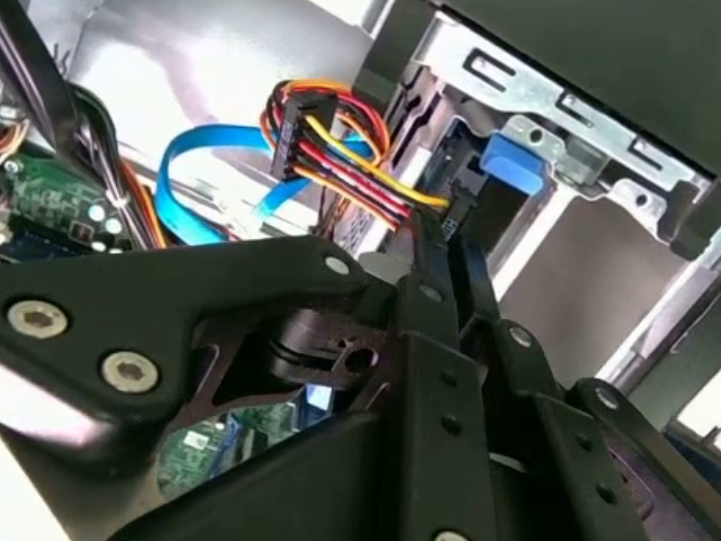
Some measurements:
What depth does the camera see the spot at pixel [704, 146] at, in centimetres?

14.3 centimetres

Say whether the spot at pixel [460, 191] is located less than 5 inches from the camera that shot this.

no

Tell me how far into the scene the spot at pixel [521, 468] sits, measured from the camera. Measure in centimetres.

9.6 centimetres

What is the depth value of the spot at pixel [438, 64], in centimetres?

14.0 centimetres

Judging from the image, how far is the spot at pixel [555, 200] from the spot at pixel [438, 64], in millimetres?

53 millimetres

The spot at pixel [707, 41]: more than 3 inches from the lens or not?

yes

